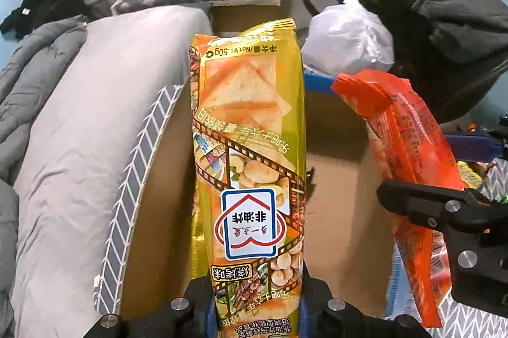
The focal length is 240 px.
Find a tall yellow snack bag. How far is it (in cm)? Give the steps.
Position in the image: (250, 168)
Endpoints: (203, 223), (304, 219)
Size in the image = sqrt((304 - 203)^2 + (223 - 219)^2) = 101 px
Physical size: about 3.4 cm
Depth = focal length * physical size / size in the image = 240 * 3.4 / 101 = 8.1 cm
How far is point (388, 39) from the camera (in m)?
0.48
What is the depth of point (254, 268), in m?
0.08
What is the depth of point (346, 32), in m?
0.46
